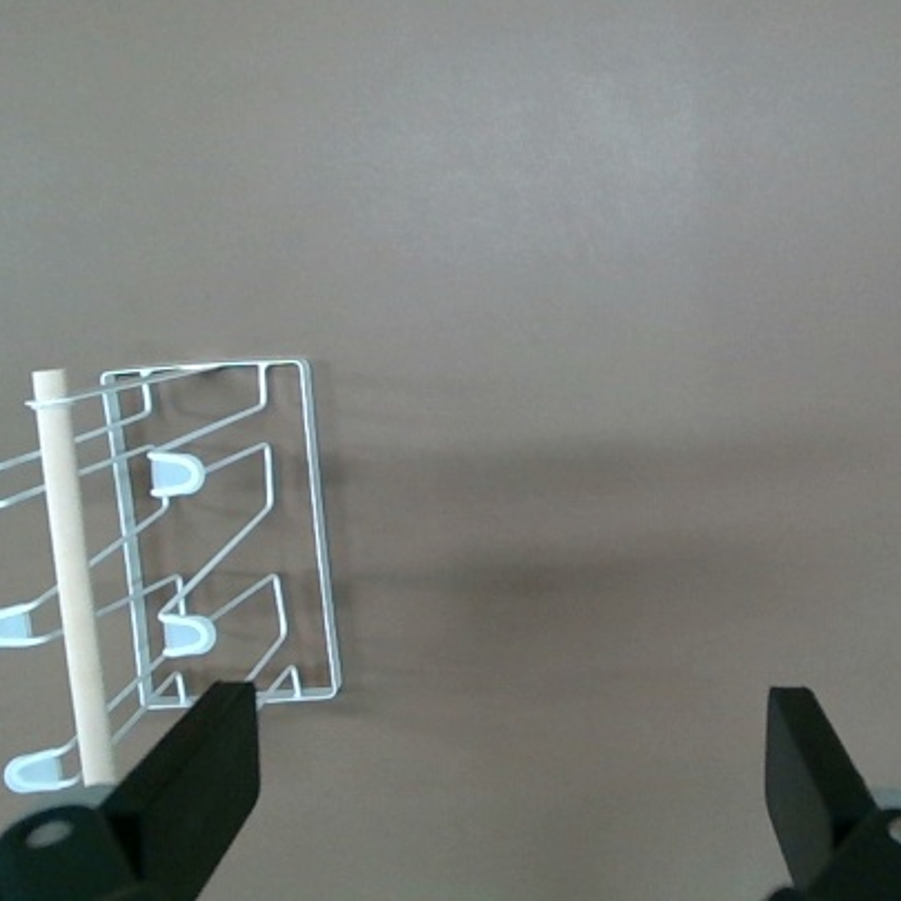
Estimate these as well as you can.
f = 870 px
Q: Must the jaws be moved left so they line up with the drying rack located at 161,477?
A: yes
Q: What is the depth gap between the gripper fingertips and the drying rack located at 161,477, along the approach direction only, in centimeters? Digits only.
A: 24.4
